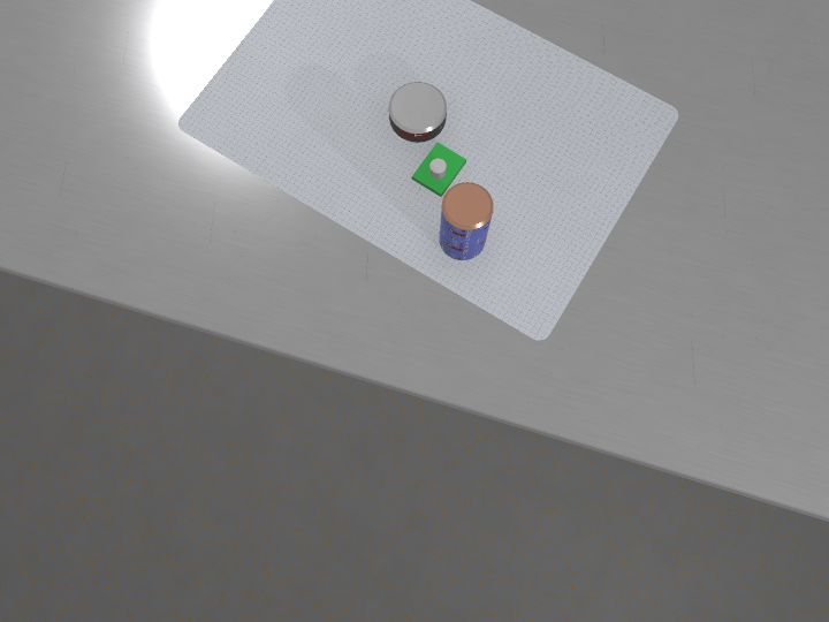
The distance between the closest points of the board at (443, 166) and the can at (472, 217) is 4 cm.
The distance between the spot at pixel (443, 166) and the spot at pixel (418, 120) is 8 cm.
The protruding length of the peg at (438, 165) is 2 cm.
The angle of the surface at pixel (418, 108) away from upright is 90 degrees.
